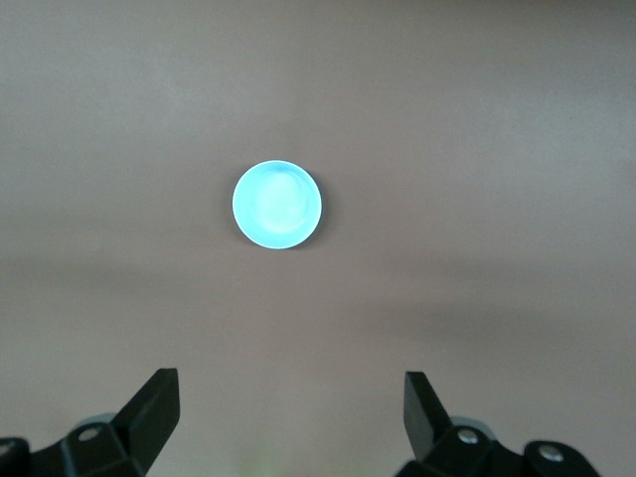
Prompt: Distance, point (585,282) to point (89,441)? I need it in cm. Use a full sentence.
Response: The distance of point (585,282) from point (89,441) is about 66.3 cm.

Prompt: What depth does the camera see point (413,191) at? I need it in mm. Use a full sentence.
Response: Looking through the camera, point (413,191) is about 554 mm away.

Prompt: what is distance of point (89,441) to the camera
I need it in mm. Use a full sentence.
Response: From where the picture was taken, point (89,441) is about 102 mm away.

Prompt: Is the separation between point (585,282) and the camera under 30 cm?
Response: No

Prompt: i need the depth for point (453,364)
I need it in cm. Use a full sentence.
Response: Point (453,364) appears at a camera distance of 60.6 cm.

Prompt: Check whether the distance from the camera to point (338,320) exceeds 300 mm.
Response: Yes

